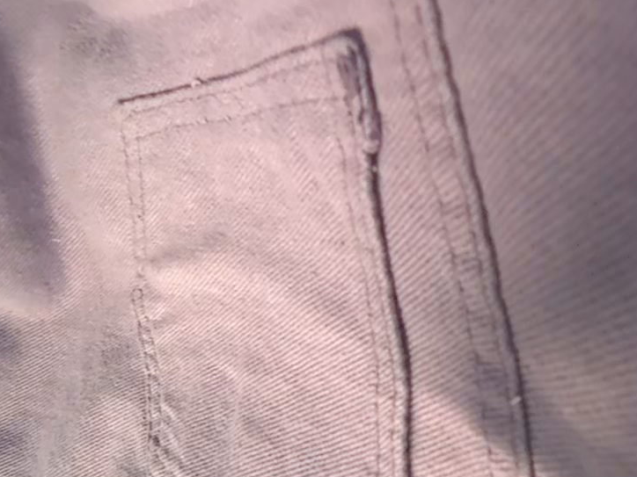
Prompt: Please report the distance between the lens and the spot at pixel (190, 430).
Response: 15.8 cm.

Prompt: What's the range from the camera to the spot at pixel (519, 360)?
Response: 9.2 cm.

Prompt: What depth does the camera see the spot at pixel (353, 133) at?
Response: 10.4 cm.

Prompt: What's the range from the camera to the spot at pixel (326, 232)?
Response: 11.5 cm.

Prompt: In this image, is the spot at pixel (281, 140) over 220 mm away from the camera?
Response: No.

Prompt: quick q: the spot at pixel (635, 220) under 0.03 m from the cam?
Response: No.

